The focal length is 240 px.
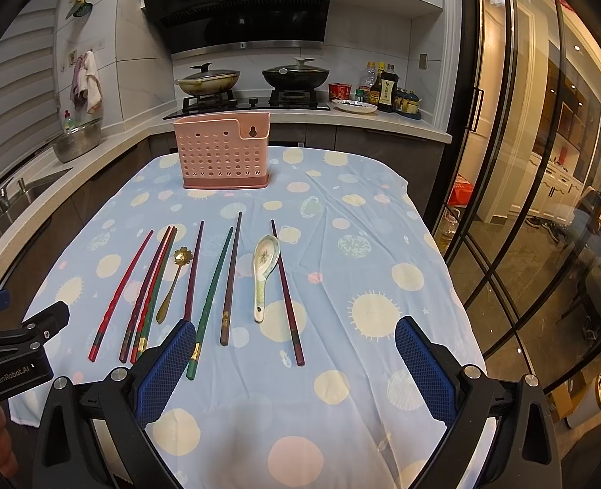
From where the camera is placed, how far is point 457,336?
0.241 meters

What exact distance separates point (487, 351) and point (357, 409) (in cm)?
89.4

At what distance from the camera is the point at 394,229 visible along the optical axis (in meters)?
0.398

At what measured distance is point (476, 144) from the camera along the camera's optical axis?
1385 millimetres

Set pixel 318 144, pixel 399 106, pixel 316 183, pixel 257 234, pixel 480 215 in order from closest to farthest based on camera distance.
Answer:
pixel 257 234 < pixel 316 183 < pixel 318 144 < pixel 399 106 < pixel 480 215

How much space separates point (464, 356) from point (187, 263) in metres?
0.378

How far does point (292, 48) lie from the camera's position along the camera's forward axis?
109.0 centimetres

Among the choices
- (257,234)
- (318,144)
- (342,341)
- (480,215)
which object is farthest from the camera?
(480,215)

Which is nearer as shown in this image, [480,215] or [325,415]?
[325,415]

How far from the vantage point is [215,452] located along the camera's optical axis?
144 millimetres

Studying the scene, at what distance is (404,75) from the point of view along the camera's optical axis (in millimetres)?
1169

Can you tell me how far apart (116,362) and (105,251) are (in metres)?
0.216

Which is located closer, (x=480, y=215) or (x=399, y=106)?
(x=399, y=106)

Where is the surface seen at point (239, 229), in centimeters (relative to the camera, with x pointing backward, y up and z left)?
(-37.4, 2.3, 9.5)

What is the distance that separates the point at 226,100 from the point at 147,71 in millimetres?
492

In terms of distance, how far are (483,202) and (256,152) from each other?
223.9 cm

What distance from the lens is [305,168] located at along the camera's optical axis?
22.34 inches

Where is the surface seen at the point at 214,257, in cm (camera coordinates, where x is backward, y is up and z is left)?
(-32.6, -1.8, 11.8)

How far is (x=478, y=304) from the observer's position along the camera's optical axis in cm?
118.9

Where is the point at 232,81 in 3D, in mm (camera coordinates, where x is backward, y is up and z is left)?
(-981, 803, 331)

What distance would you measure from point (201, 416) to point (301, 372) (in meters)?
0.107

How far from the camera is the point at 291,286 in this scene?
29.6 cm

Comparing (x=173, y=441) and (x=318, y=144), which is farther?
(x=318, y=144)
